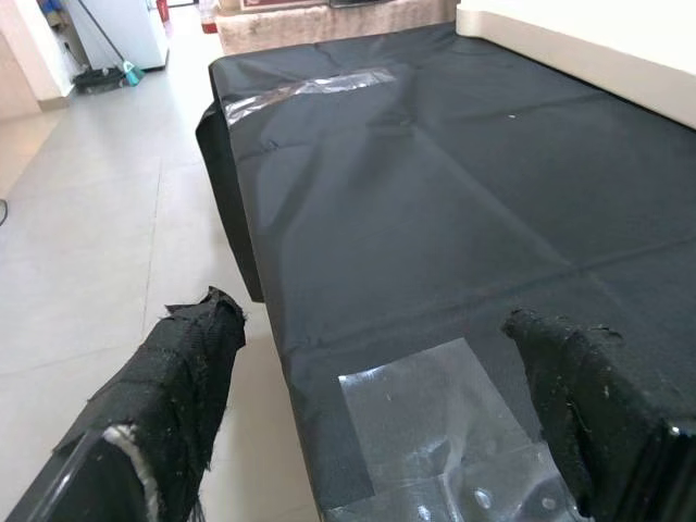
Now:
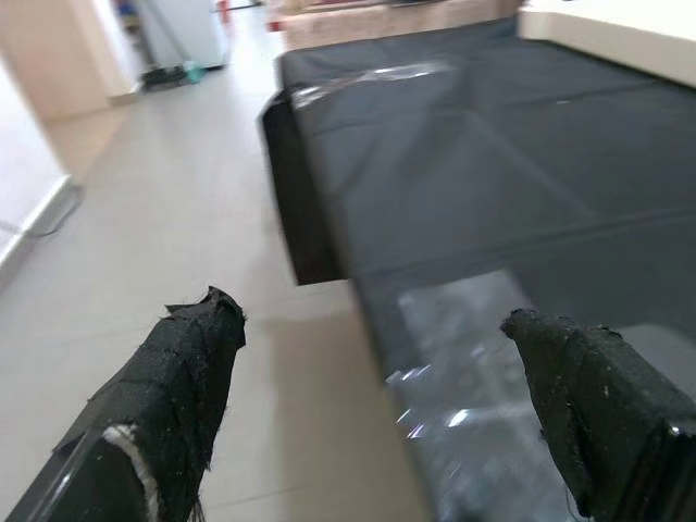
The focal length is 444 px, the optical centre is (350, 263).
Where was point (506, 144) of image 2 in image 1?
[455, 166]
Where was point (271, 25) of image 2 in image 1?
[206, 27]
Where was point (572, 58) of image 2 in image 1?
[518, 66]
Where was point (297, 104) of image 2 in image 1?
[229, 120]
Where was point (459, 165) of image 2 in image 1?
[405, 194]
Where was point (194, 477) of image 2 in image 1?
on the gripper
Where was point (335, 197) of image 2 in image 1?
[266, 237]
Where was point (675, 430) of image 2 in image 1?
on the gripper
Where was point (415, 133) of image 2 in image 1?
[357, 154]
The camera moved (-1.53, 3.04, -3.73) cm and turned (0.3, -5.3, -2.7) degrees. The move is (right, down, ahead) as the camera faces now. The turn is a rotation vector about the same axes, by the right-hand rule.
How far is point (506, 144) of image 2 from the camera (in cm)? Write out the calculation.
Match in image 1: (455, 166)
Lens distortion: small
Corrected for the turn = (455, 166) rotated by (-0.3, 5.3, 2.7) degrees = (504, 172)
Parallax in y = 172 − 144 = 28 px
Pixels from centre = 172 − 263 = -91 px
Depth = (focal length × move down − pixels from centre × move ahead) ÷ parallax = (444 × 3.04 − (-91) × (-3.73)) ÷ 28 = (1349.76 − 339.43) ÷ 28 = 1010.33 ÷ 28 = 36.1 cm
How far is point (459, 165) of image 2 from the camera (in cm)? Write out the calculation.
Match in image 1: (405, 194)
Lens distortion: small
Corrected for the turn = (405, 194) rotated by (-0.3, 5.3, 2.7) degrees = (450, 199)
Parallax in y = 199 − 165 = 34 px
Pixels from centre = 199 − 263 = -64 px
Depth = (focal length × move down − pixels from centre × move ahead) ÷ parallax = (444 × 3.04 − (-64) × (-3.73)) ÷ 34 = (1349.76 − 238.72) ÷ 34 = 1111.04 ÷ 34 = 32.7 cm
